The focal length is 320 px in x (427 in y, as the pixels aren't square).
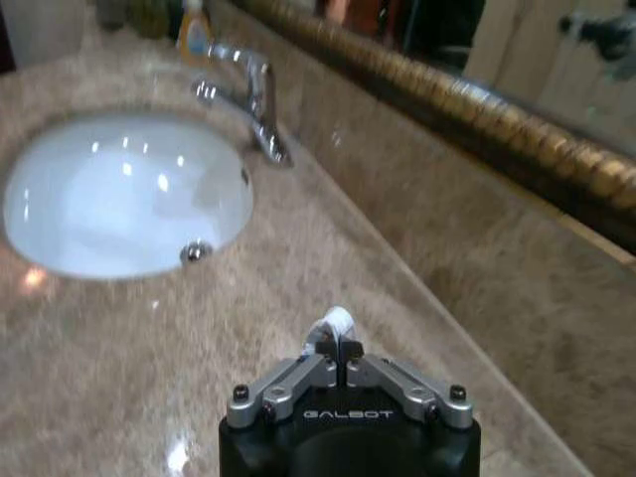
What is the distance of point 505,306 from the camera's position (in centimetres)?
30.8

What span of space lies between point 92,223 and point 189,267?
11.03 inches

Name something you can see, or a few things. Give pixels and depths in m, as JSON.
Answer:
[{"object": "sink", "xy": [109, 209], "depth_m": 0.554}]

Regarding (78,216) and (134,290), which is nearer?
(134,290)

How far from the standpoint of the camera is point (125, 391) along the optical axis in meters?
0.25

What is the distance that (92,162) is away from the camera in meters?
0.58

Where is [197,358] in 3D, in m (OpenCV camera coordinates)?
(-0.106, 0.073, 0.282)

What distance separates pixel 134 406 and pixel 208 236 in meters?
0.39

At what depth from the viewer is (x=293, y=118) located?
0.64m

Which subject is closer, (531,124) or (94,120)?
(531,124)

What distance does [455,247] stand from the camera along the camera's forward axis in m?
0.35

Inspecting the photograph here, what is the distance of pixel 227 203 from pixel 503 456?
52.5cm

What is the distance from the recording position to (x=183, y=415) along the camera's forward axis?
246mm

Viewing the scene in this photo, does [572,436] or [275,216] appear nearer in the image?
[572,436]

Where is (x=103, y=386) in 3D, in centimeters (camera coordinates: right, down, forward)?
(-16.8, 8.2, 25.2)

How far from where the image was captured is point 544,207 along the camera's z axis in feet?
0.88

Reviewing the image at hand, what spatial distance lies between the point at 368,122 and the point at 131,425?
377mm

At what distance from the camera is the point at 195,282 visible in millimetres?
344
